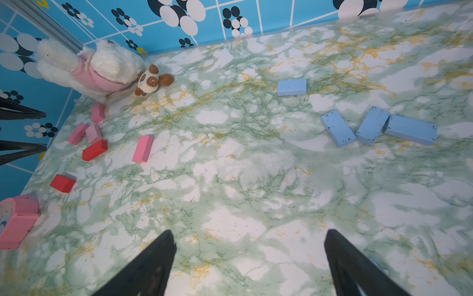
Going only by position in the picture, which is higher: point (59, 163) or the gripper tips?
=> Point (59, 163) is higher in the picture.
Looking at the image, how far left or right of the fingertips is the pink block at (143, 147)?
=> Probably 24.2cm left.
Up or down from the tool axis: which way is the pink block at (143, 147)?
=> It's down in the gripper's frame.
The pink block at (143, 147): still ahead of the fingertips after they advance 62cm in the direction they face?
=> no
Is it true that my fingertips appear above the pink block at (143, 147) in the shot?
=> No.
